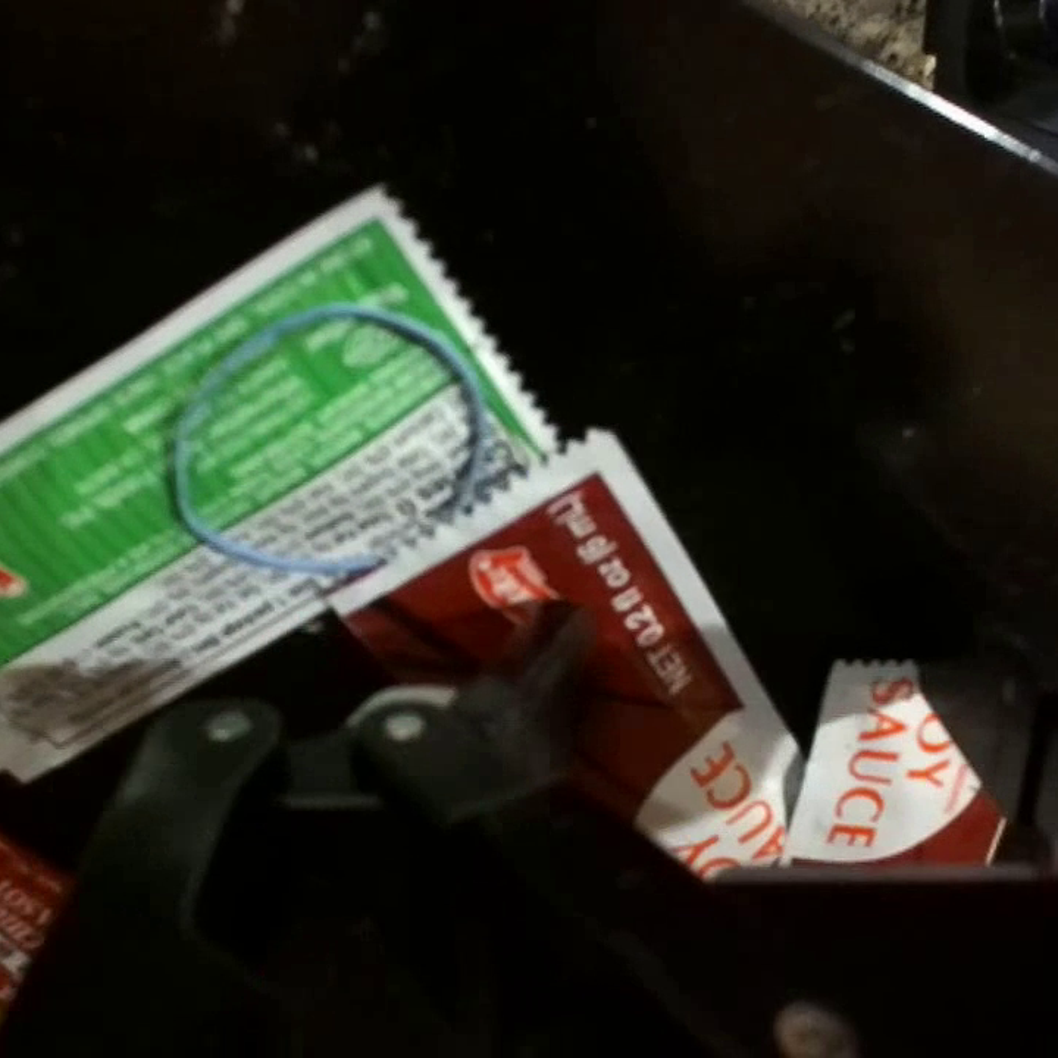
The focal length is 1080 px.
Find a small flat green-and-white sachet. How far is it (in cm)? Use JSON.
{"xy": [110, 515], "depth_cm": 13.5}
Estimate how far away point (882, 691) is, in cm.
17.0
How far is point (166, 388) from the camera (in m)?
0.128
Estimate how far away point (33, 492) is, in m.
0.132
